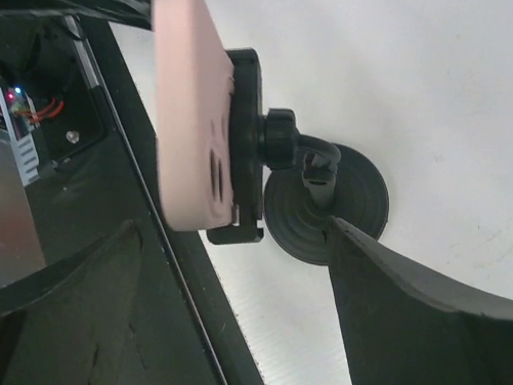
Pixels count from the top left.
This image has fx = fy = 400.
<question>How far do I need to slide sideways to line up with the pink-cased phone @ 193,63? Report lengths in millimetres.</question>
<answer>10mm left.</answer>
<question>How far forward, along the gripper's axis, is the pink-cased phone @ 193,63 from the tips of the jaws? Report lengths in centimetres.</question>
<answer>1.0cm.</answer>
